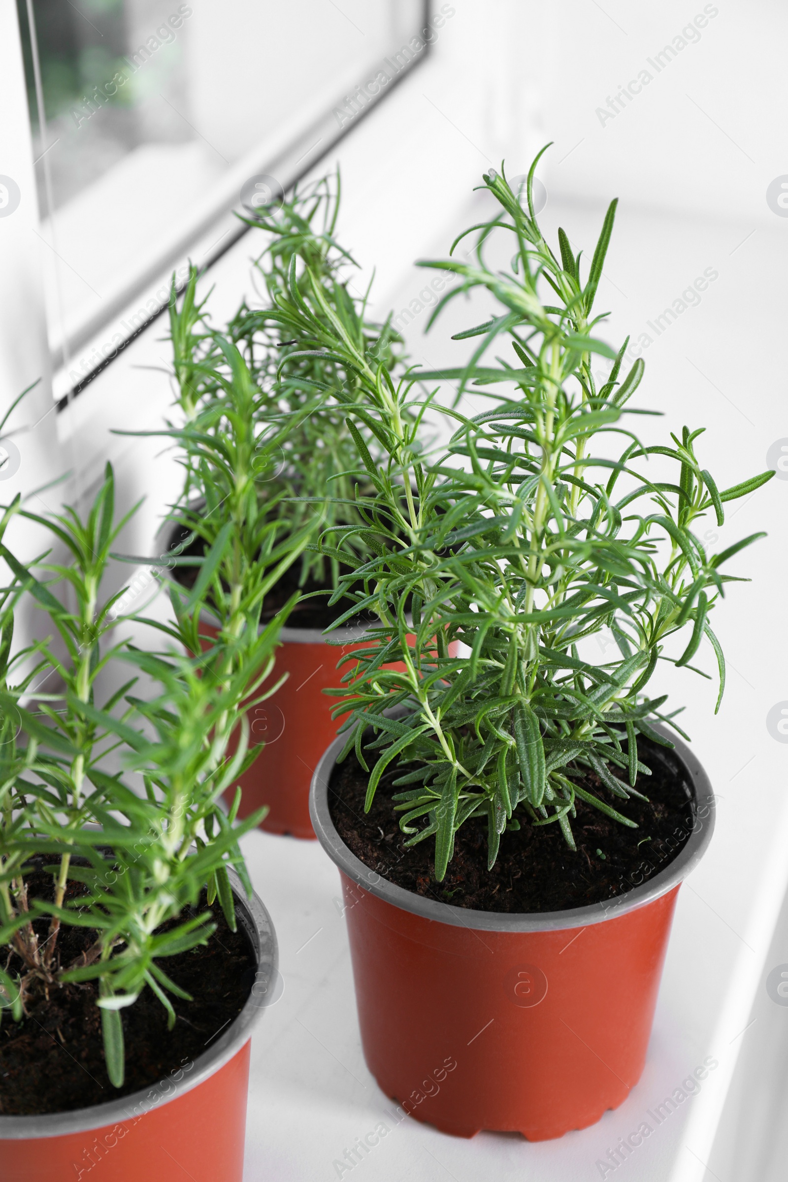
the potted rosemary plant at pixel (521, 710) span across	12.5 cm
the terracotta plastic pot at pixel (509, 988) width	14.8 cm
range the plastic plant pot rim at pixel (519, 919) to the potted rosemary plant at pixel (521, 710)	6.7 cm
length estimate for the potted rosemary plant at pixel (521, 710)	31.7 cm
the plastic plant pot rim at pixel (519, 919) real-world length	11.9 cm
